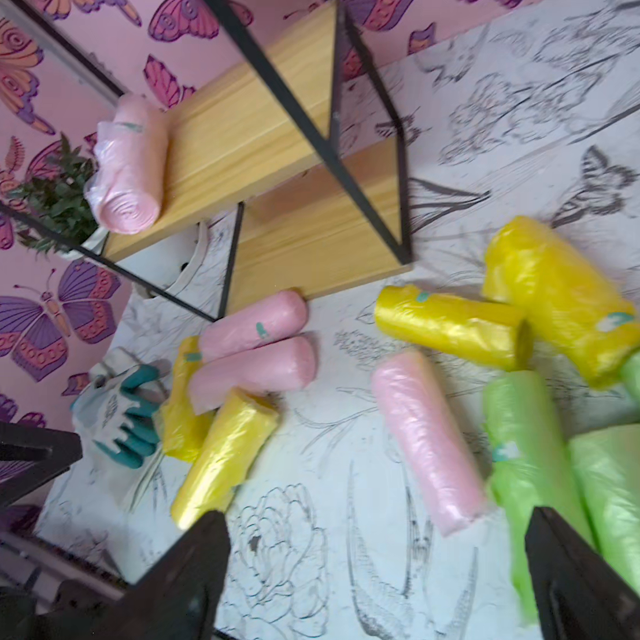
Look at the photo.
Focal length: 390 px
camera-to-pale pink roll seen at (410,397) distance - 32 cm
sensor-to-yellow roll seen at (472,329) distance - 32 cm
Euclidean distance the yellow roll seen at (472,329) to the pale pink roll seen at (410,397) - 7 cm
width (the pale pink roll seen at (410,397)) - 5 cm
